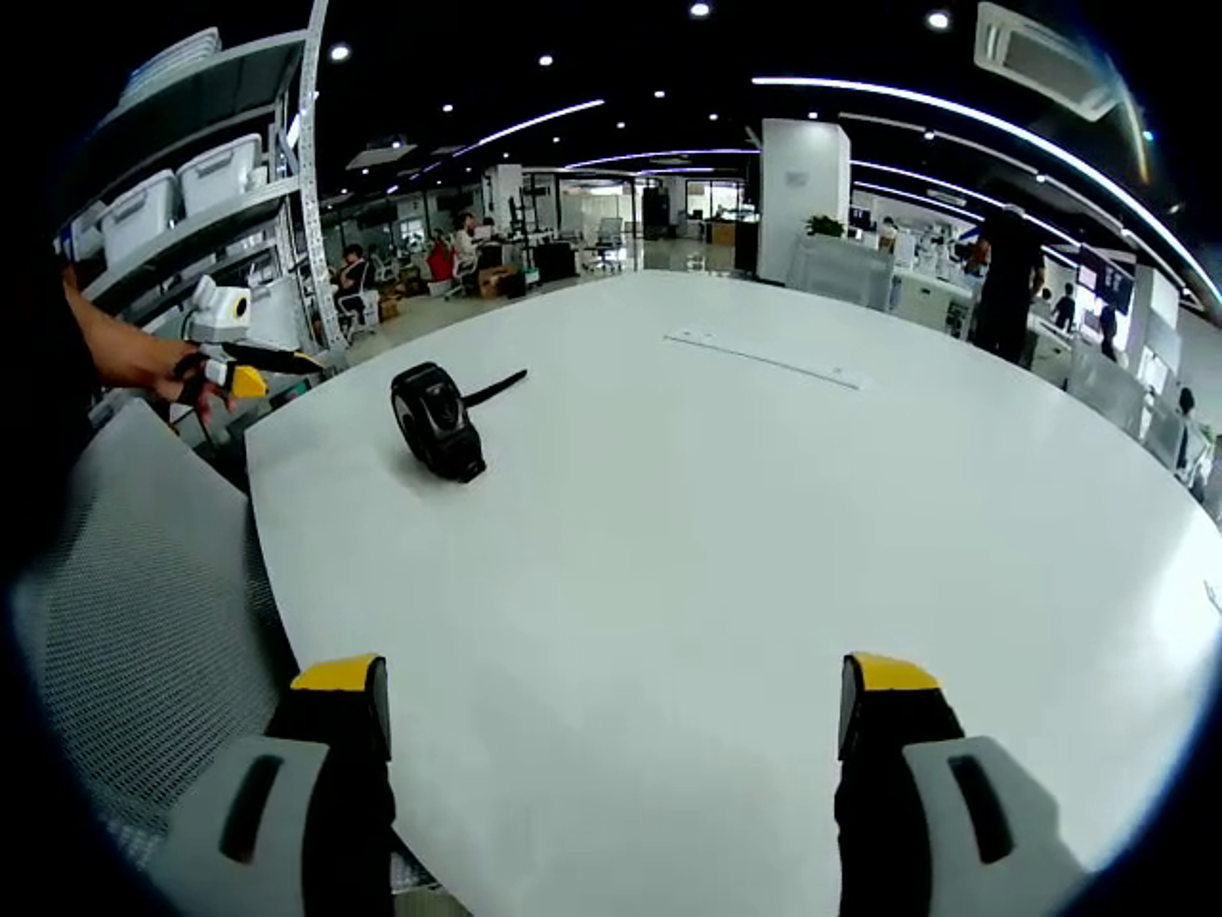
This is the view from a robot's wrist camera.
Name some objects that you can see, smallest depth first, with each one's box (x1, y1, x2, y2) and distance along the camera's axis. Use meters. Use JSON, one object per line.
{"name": "gray mesh chair", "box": [787, 235, 894, 311], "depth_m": 1.378}
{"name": "green potted plant", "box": [806, 214, 844, 239], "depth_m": 2.755}
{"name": "cardboard box", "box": [477, 266, 517, 298], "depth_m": 4.069}
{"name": "office chair", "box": [445, 241, 479, 300], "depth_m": 4.211}
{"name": "office chair", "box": [594, 218, 624, 271], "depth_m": 5.033}

